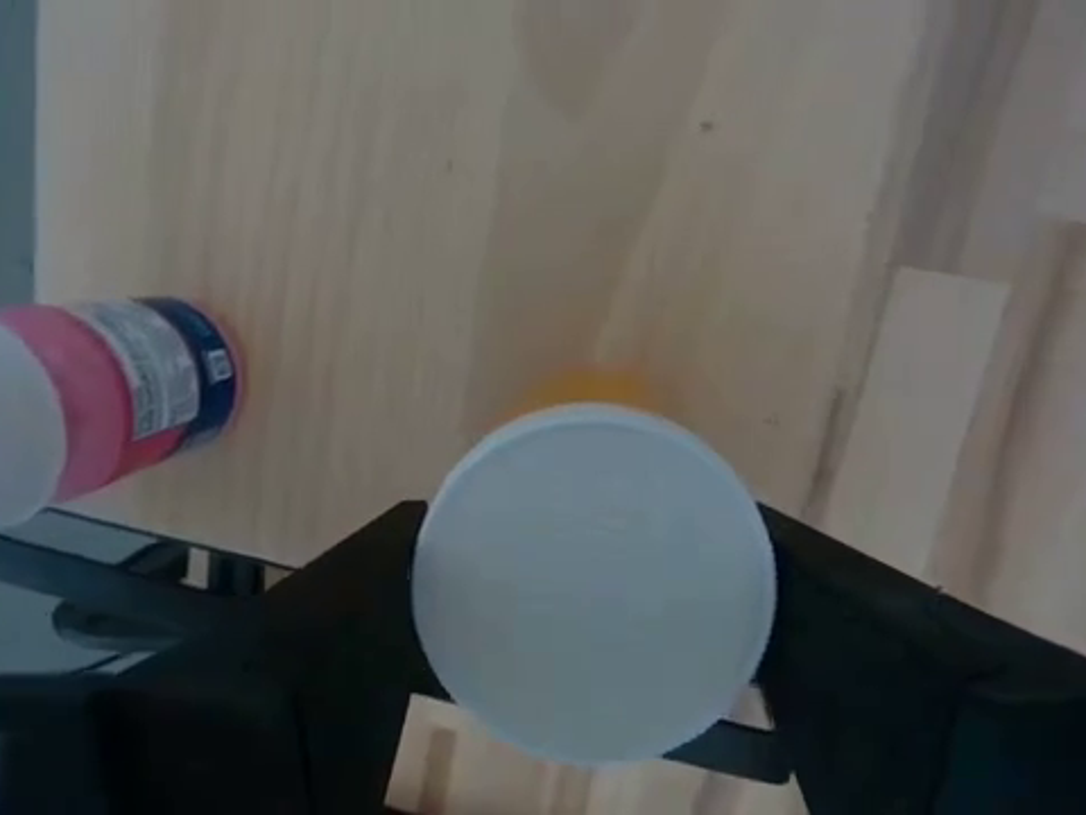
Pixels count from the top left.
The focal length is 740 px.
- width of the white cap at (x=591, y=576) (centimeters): 4
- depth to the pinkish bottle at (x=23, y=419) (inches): 5
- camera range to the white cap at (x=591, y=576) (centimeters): 9
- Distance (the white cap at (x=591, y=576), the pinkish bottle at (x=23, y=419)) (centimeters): 9
